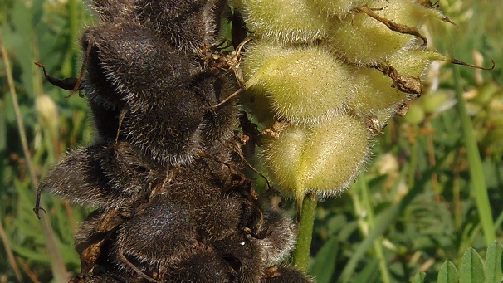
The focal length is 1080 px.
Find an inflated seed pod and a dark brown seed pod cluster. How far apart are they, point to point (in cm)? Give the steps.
Inflated seed pod: at (297, 80), depth: about 11.5 cm
Dark brown seed pod cluster: at (170, 187), depth: about 11.5 cm
Gap across the image: about 1.8 cm
Depth gap = 11.5 - 11.5 = 0.0 cm
Distance = sqrt(gap across the image^2 + depth gap^2) = sqrt(1.8^2 + 0.0^2) = 1.8 cm
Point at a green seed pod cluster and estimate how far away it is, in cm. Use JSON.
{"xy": [325, 11], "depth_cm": 11.6}
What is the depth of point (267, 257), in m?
0.122
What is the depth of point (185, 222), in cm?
11.4
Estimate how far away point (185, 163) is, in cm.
11.7
